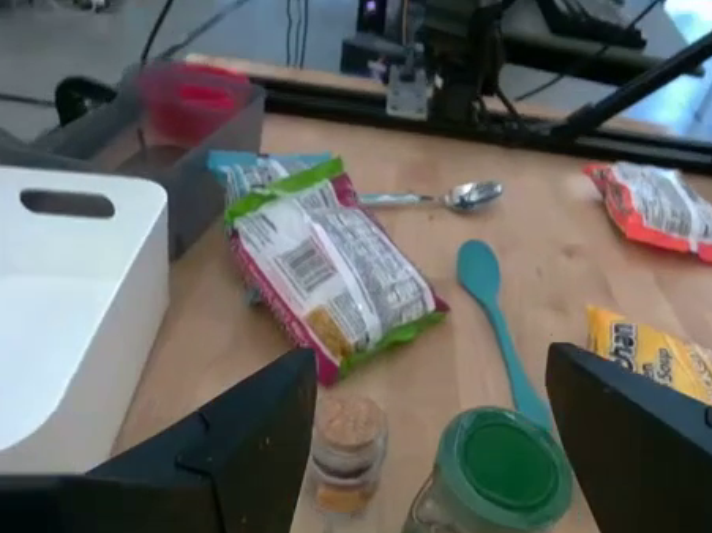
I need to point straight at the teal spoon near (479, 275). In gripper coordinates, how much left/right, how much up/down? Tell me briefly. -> You'd move 6.9 cm to the right and 8.8 cm down.
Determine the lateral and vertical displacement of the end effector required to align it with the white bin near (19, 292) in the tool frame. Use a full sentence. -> It's 25.0 cm to the left and 7.2 cm down in the gripper's frame.
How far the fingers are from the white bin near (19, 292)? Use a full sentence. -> The gap from the gripper tips to the white bin near (19, 292) is around 33.6 cm.
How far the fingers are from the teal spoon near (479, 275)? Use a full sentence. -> The gap from the gripper tips to the teal spoon near (479, 275) is around 31.2 cm.
